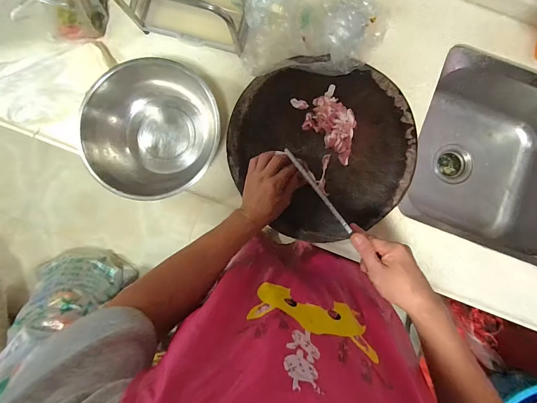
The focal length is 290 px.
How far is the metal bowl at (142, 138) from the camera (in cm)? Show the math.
Opposite edges: (150, 57), (150, 200)
Actual span ≈ 28.5 cm
Span in the image = 200 - 57 = 143 px
Distance = focal length · actual span / span in the image = 290 · 28.5 / 143 = 57.8 cm
